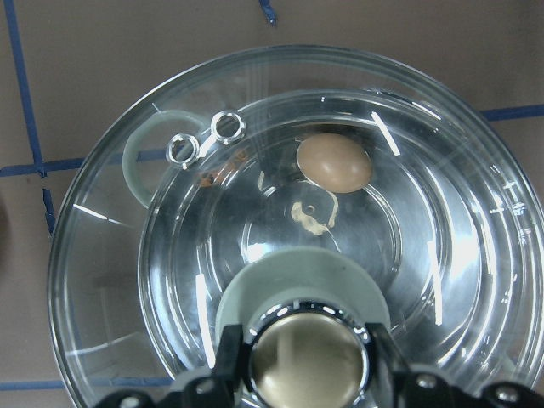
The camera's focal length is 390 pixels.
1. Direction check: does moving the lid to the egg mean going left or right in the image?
right
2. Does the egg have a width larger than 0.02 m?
yes
